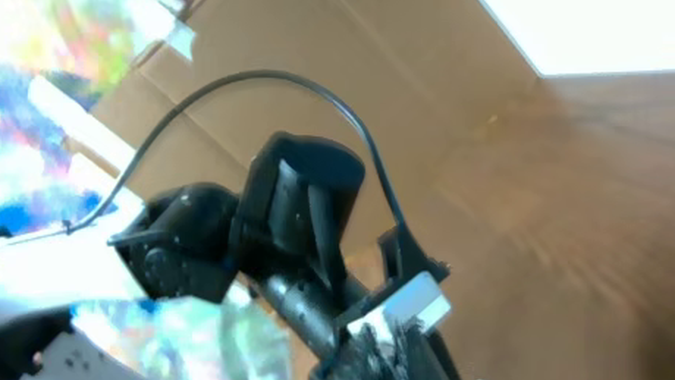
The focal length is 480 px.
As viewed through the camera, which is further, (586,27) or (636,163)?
(586,27)

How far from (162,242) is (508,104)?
2.900 feet

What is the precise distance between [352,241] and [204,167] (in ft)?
1.148

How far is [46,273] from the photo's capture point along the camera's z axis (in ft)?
1.193

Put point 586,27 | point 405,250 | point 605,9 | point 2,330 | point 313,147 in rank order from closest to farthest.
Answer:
point 405,250
point 313,147
point 2,330
point 605,9
point 586,27

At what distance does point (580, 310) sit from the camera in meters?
0.477

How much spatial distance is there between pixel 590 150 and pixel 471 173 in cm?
27.8

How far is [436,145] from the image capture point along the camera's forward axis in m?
1.029

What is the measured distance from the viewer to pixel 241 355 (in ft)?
3.723

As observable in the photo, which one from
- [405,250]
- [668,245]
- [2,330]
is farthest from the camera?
[668,245]

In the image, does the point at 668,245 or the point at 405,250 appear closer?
the point at 405,250

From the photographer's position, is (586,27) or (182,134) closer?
(586,27)

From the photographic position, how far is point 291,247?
1.012ft

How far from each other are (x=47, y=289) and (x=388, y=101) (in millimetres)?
752

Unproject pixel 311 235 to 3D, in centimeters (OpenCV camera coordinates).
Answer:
(-1.5, 2.9, 30.4)

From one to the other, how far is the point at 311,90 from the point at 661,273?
2.339 ft

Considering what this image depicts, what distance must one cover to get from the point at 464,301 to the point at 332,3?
63.0 centimetres

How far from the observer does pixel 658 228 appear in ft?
1.549

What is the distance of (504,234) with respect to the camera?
2.258 feet

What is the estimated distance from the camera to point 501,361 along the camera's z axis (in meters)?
0.513

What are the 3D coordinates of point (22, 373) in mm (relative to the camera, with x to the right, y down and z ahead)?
(-273, 161, 432)

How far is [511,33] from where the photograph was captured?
0.986m

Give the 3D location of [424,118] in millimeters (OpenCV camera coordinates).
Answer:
(189, -153, 1011)
